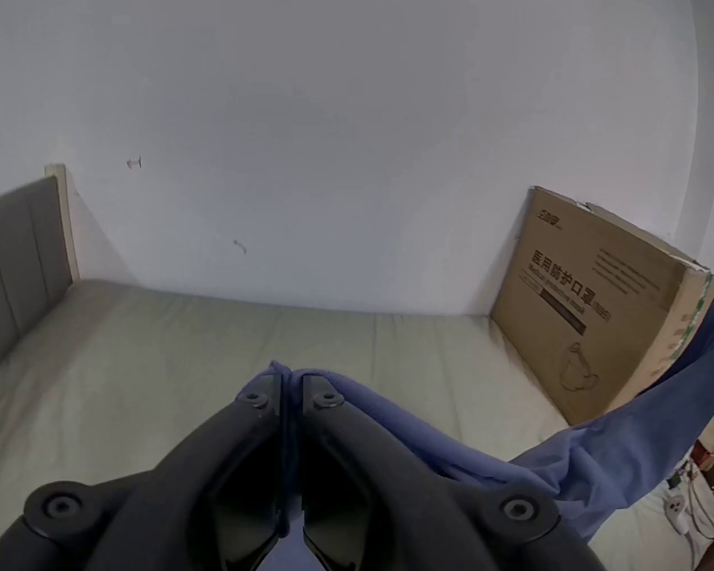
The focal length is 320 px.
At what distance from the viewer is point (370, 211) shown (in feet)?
3.001

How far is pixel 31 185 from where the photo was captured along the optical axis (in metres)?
0.510

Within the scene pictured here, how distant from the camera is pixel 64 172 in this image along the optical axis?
2.101 feet

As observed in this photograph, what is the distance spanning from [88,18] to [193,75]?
416 millimetres

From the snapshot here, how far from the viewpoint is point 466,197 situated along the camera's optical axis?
3.125 ft

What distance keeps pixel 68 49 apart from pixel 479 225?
142.1 centimetres

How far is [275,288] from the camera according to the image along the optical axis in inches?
38.63

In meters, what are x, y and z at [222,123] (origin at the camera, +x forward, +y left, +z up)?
(0.709, 0.343, 0.426)

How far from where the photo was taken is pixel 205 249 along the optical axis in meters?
0.874

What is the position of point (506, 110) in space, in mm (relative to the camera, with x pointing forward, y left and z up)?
(834, -491, 514)

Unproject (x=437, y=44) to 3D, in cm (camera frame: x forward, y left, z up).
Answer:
(70.4, -25.9, 65.0)

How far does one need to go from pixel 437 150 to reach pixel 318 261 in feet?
1.600

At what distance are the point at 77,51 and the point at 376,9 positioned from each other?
0.876 metres

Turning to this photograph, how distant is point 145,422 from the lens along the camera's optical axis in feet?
1.630

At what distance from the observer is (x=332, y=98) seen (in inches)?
28.98

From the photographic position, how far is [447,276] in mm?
1083

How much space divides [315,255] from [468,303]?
60.0 centimetres

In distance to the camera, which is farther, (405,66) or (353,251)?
(353,251)

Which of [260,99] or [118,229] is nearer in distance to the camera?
[260,99]

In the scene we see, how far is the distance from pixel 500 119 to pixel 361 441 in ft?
3.414

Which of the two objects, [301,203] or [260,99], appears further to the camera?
[301,203]
